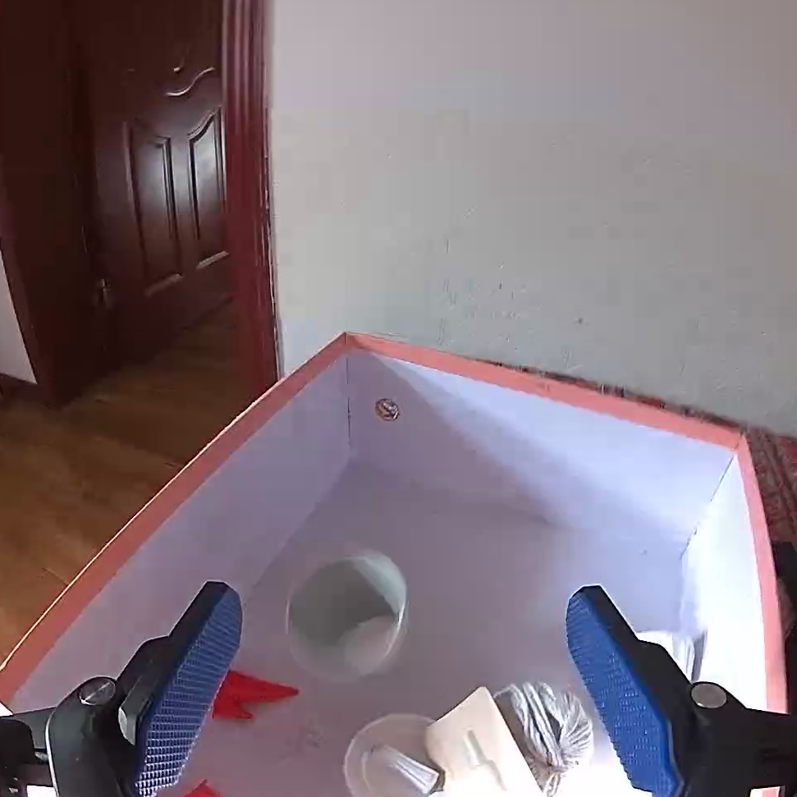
Q: I want the one farther from the camera, the dark red door at [167, 168] or the grey striped ball at [548, 723].
A: dark red door
Q: teleop here, will the white cup at [348, 626] fit between the pads at 19 cm open?
A: Yes.
Q: Now determine: the cream block at [478, 744] or the pink-rimmed white box at [545, 382], which is farther from the camera?
A: pink-rimmed white box
Q: how far away is the white cup at [348, 626] from the dark red door at [167, 168]
I need it in cm. Digits only.
A: 168.6
